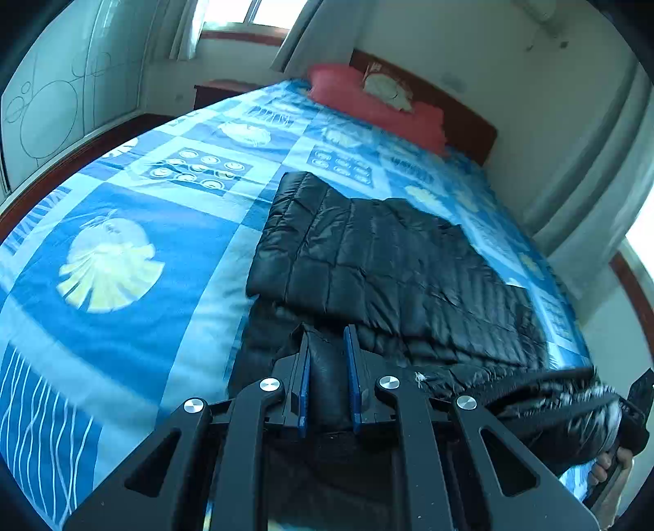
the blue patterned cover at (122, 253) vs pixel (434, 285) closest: blue patterned cover at (122, 253)
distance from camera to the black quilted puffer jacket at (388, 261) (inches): 11
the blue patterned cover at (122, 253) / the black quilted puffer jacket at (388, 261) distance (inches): 12
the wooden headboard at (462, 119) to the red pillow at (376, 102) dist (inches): 29
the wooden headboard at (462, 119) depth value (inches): 52
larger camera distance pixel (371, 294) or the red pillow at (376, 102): red pillow at (376, 102)
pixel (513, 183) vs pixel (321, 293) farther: pixel (513, 183)
